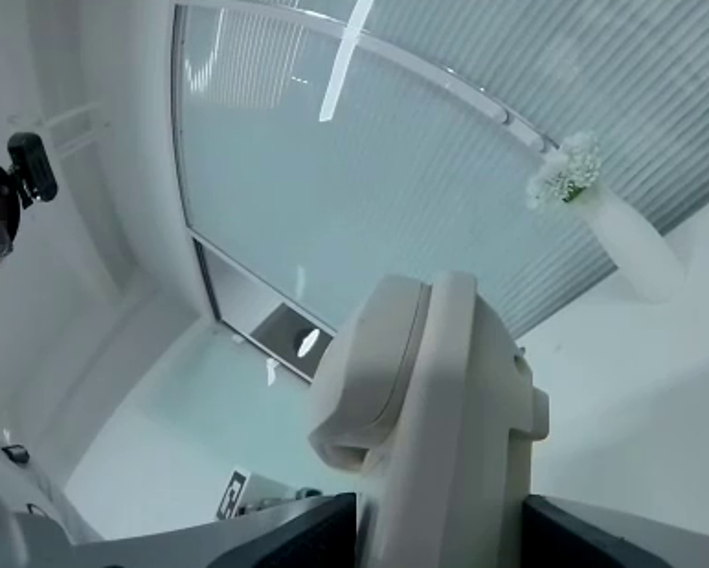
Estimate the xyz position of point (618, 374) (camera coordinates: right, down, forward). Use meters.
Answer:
(0.378, 0.113, 0.270)

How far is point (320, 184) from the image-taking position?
851 mm

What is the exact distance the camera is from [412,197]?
70.6 cm

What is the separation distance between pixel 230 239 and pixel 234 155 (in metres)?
0.41

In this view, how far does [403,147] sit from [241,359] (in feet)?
5.85

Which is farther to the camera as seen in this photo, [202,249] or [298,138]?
[202,249]

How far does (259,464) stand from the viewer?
1.54 meters

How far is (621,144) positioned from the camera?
1.181ft

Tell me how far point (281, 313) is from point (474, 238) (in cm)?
182.9

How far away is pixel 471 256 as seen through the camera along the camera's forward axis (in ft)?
2.25

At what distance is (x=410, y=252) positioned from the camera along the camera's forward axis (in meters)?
0.80

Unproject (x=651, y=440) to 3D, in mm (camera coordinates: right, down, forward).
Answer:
(320, 157, 158)

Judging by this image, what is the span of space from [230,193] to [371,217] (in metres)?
0.63

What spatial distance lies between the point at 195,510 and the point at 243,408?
70.5 centimetres

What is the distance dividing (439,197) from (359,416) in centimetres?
66.9

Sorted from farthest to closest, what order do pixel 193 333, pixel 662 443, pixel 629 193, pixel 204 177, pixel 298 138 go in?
pixel 193 333
pixel 204 177
pixel 298 138
pixel 629 193
pixel 662 443

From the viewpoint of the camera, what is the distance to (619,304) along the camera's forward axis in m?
0.36

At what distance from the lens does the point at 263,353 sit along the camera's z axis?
6.564 feet

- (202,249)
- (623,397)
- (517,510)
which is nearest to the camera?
(517,510)

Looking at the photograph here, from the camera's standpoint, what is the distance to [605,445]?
0.704 feet

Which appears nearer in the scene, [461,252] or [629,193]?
[629,193]

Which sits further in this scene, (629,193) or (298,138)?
(298,138)

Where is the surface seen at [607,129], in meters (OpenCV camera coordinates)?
(0.428, -0.324, 0.368)
